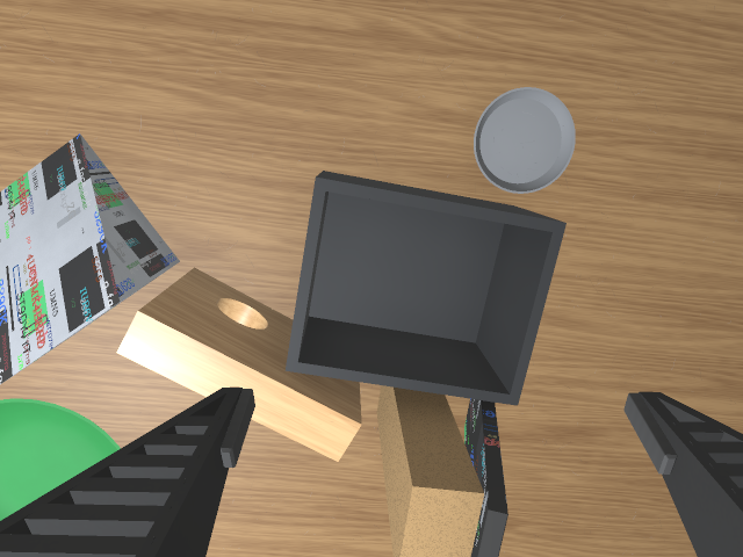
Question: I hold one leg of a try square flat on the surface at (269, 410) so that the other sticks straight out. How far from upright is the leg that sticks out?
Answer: About 0°

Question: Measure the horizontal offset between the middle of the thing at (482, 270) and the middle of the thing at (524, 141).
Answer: About 13 centimetres

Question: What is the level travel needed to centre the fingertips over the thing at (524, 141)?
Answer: About 13 centimetres

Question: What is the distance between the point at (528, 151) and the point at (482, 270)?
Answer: About 10 centimetres

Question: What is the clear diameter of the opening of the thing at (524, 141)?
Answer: About 8 centimetres

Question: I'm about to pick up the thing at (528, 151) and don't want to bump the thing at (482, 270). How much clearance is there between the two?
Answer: About 1 centimetre

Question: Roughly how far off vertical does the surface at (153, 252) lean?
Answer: About 0°

